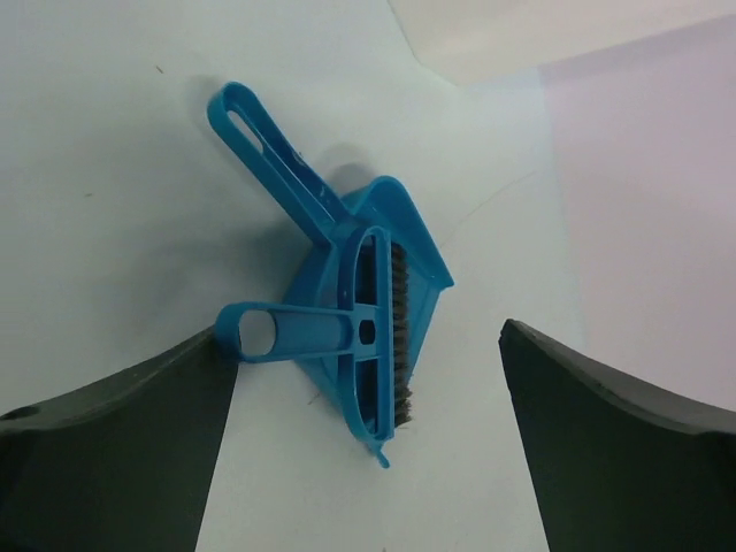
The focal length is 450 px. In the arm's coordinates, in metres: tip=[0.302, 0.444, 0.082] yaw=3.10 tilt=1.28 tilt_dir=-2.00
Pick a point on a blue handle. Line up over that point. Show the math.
Blue handle: pixel (305, 196)
Where the gripper would land: (317, 328)
Gap right in the picture ≈ 0.009 m, ignoring height (the point only appears left of the landing spot because of the viewpoint)
Gap up in the picture ≈ 0.058 m
Picture right, in the arm's axes = (cos(yaw), sin(yaw)) = (cos(3.10), sin(3.10)) = (-0.999, 0.042)
Picture up, in the arm's axes = (-sin(yaw), cos(yaw)) = (-0.042, -0.999)
Move = gap right × picture right + gap up × picture up = 0.009 × (-0.999, 0.042) + 0.058 × (-0.042, -0.999) = (-0.011, -0.058) m
Target = tip + move = (0.302, 0.444) + (-0.011, -0.058) = (0.291, 0.386) m
Distance to move = √((-0.011)² + (-0.058)²) = 0.059 m
Lined up to begin with (within 0.02 m)? 0.059 ≥ 0.02, so no
